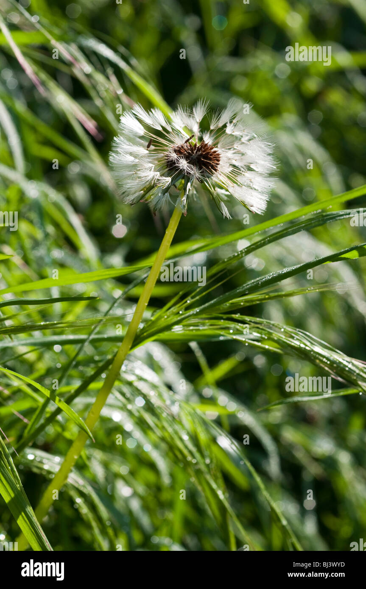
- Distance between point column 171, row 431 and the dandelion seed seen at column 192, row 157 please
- Roughly 8 cm in a straight line.
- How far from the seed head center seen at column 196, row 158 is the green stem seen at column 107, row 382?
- 6 cm
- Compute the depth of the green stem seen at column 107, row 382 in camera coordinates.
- Looks like 19 cm.
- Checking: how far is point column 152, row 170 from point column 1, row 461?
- It's about 8 cm.
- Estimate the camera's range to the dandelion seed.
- 18 cm from the camera.
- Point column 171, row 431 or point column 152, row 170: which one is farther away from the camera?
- It would be point column 171, row 431.
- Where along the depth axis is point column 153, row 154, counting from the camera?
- I'd say 19 cm.
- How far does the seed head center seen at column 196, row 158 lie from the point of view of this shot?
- The camera is 18 cm from the seed head center seen at column 196, row 158.
